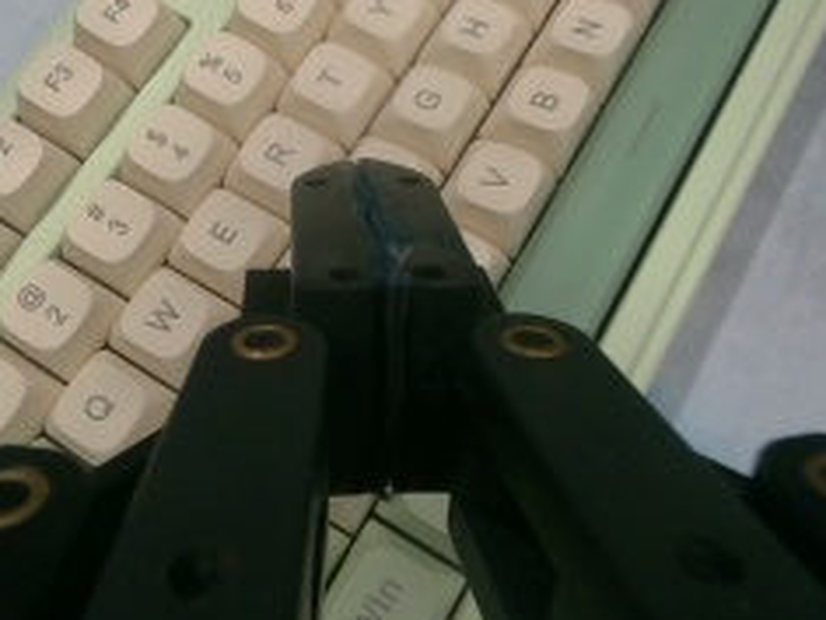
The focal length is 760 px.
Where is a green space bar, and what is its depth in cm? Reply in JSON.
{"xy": [642, 155], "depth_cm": 13.6}
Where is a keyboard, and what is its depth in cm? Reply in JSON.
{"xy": [309, 82], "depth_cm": 14.8}
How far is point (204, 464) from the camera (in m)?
0.062
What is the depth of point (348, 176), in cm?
11.1
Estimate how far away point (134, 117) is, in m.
0.154
